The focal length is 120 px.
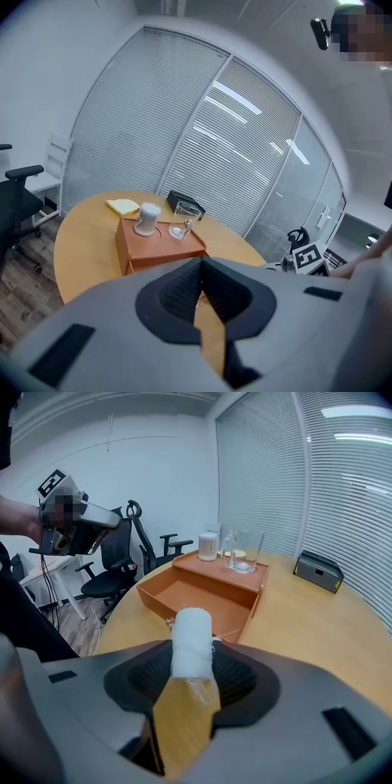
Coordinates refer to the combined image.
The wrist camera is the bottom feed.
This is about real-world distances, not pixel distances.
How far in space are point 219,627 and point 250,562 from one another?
160 mm

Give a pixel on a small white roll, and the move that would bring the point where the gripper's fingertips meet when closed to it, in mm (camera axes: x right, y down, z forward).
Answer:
(191, 641), offset (4, -2, -7)

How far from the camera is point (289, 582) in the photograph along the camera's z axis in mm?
366

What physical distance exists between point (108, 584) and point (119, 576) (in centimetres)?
16.6

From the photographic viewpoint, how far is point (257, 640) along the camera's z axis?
194mm

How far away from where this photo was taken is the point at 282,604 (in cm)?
27.1

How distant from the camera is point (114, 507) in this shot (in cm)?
107.5

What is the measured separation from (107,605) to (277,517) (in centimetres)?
211.2

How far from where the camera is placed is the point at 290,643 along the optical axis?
177 millimetres

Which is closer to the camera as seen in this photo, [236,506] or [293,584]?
[293,584]

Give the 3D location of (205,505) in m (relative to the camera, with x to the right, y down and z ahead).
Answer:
(0.135, -1.143, 1.394)

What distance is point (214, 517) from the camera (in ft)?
4.74

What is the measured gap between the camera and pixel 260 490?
2.386 feet

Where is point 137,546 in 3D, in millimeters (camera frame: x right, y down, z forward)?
(-776, -559, 1399)

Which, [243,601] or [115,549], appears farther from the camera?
[115,549]

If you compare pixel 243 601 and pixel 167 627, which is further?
pixel 243 601

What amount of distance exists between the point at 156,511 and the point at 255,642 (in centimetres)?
165.1

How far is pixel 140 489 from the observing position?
1067 mm
